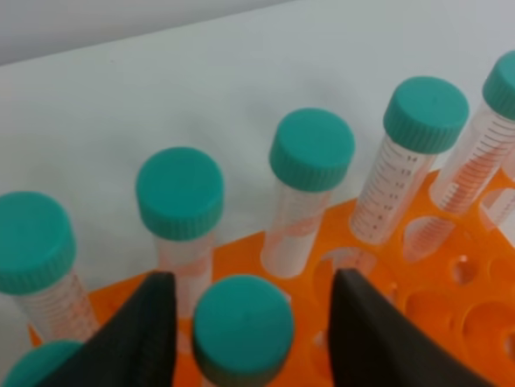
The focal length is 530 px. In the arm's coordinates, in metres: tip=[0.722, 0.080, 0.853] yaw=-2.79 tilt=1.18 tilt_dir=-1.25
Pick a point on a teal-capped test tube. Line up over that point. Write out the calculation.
Teal-capped test tube: pixel (243, 325)
Where the gripper would land: (254, 309)
Error right in the image ~ -0.004 m
Error up in the image ~ -0.013 m
Image right, in the arm's axes = (cos(yaw), sin(yaw)) = (cos(-2.79), sin(-2.79)) = (-0.939, -0.344)
Image up, in the arm's axes = (-sin(yaw), cos(yaw)) = (0.344, -0.939)
Move = error right * image right + error up * image up = -0.004 * (-0.939, -0.344) + (-0.013) * (0.344, -0.939) = (-0.001, 0.014) m
Goal = tip + move = (0.722, 0.080) + (-0.001, 0.014) = (0.721, 0.094) m
Distance to move = sqrt((-0.001)**2 + 0.014**2) = 0.014 m
Lined up before moving (within 0.02 m)? 0.014 < 0.02, so yes
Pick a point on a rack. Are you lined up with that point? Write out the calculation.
Rack: pixel (446, 299)
Where the gripper would land: (254, 309)
Error right in the image ~ 0.079 m
Error up in the image ~ 0.042 m
Image right, in the arm's axes = (cos(yaw), sin(yaw)) = (cos(-2.79), sin(-2.79)) = (-0.939, -0.344)
Image up, in the arm's axes = (-sin(yaw), cos(yaw)) = (0.344, -0.939)
Move = error right * image right + error up * image up = 0.079 * (-0.939, -0.344) + 0.042 * (0.344, -0.939) = (-0.060, -0.067) m
Goal = tip + move = (0.722, 0.080) + (-0.060, -0.067) = (0.662, 0.013) m
Distance to move = sqrt((-0.060)**2 + (-0.067)**2) = 0.090 m
Lined up (within 0.02 m)? 0.090 >= 0.02, so no
